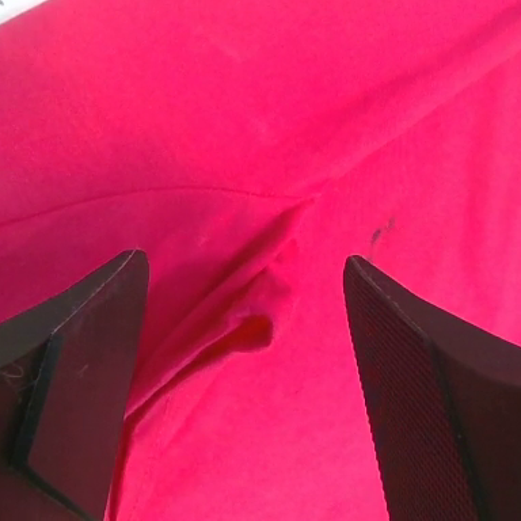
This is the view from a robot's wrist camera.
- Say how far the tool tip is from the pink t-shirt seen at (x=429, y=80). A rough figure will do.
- About 12 cm.
